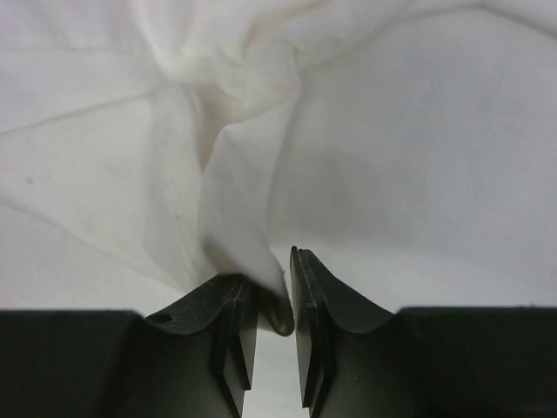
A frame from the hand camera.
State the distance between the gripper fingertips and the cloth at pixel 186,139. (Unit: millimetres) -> 67
